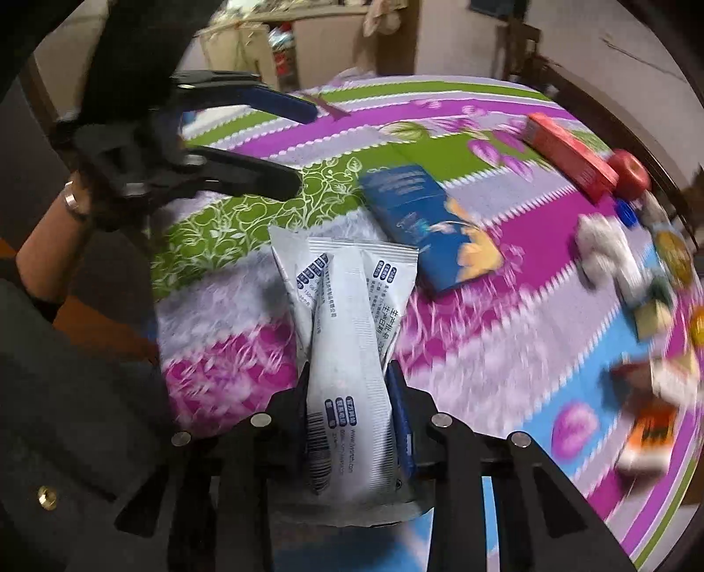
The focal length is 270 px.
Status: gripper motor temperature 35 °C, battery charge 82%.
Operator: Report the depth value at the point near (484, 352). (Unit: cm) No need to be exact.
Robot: Depth: 16 cm.
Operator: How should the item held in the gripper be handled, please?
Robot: Grip it gently to avoid tearing it.
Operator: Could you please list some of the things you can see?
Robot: I can see a white packet, a blue packet, a long red box, a round red object like an apple, a white soft-looking item and several small items on a patterned tablecloth.
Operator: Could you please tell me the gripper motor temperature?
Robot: The gripper motor temperature is 35 °C.
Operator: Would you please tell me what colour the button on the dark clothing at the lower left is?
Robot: The button is gold-coloured.
